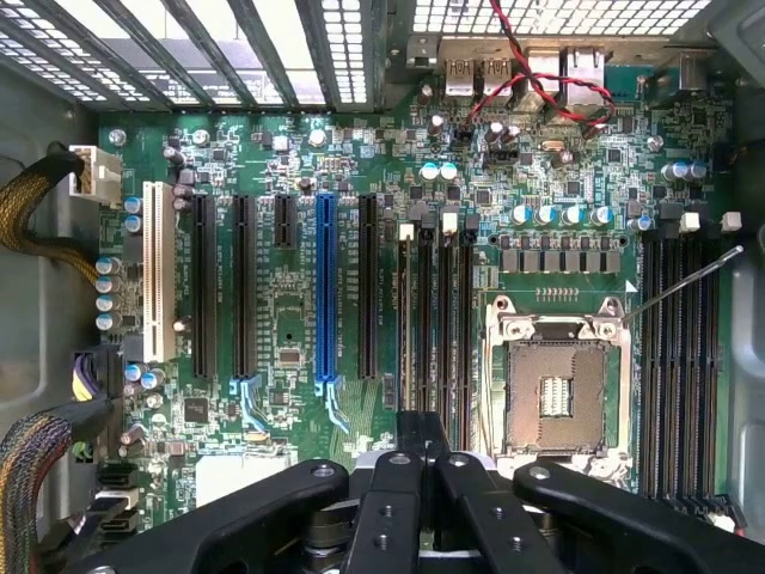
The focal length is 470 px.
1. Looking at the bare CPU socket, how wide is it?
approximately 4.8 centimetres
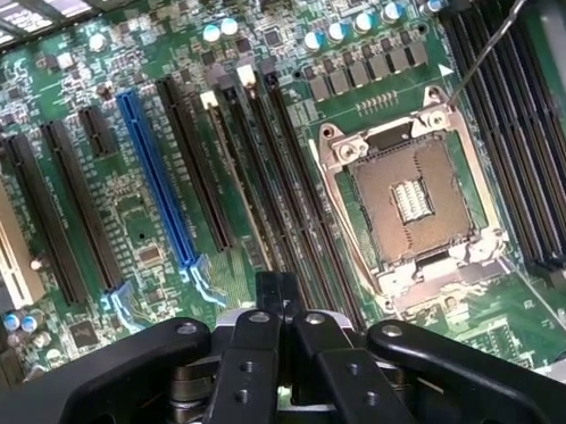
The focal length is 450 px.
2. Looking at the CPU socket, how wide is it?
approximately 7.9 centimetres
